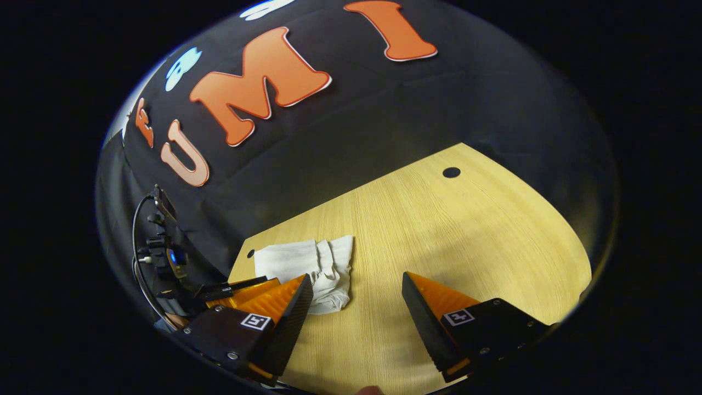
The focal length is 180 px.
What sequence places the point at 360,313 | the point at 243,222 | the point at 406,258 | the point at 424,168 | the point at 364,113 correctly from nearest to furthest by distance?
1. the point at 360,313
2. the point at 406,258
3. the point at 364,113
4. the point at 424,168
5. the point at 243,222

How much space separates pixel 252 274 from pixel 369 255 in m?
0.464

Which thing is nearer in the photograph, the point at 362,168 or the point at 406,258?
the point at 406,258

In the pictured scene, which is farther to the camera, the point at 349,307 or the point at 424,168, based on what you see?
the point at 424,168

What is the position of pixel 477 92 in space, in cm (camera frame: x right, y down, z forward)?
(41.3, -40.9, 35.0)

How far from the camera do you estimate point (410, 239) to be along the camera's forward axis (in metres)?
0.353

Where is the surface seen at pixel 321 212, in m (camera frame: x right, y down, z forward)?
(-0.111, 0.041, 0.623)

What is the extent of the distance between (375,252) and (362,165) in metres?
0.317

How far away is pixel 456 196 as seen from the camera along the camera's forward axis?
0.376 metres

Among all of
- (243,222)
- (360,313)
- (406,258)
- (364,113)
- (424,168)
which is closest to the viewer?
(360,313)

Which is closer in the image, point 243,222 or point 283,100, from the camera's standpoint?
point 283,100

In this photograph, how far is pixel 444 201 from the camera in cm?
38.6

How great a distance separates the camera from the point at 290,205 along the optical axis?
641mm

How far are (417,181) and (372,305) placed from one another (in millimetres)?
398

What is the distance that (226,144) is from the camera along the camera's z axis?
0.407 m

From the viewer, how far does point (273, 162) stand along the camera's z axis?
0.491 m

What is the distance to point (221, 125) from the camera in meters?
0.356

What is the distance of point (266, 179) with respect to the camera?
1.760 feet

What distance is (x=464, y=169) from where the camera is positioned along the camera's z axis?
0.434 m

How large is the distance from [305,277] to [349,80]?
455mm

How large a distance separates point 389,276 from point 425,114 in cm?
49.1

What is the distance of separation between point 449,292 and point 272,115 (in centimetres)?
51.3

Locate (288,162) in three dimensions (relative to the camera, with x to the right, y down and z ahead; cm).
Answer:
(-19.6, -13.7, 50.2)
